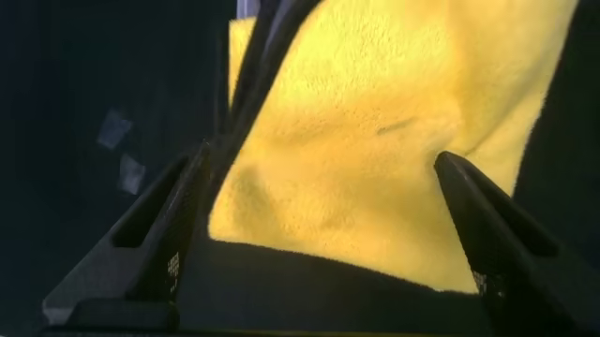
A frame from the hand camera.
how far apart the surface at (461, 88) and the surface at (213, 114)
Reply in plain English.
Just about 15.6 centimeters.
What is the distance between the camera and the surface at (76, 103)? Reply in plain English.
Looks like 22.7 centimeters.
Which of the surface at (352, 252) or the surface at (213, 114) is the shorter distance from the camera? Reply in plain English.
The surface at (352, 252).
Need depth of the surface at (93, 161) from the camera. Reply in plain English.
The depth is 23.2 centimeters.
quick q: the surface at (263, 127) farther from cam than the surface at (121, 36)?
no
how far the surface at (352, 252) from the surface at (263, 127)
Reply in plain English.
My estimate is 7.4 centimeters.
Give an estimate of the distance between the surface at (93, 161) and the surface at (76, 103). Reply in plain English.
roughly 4.5 centimeters
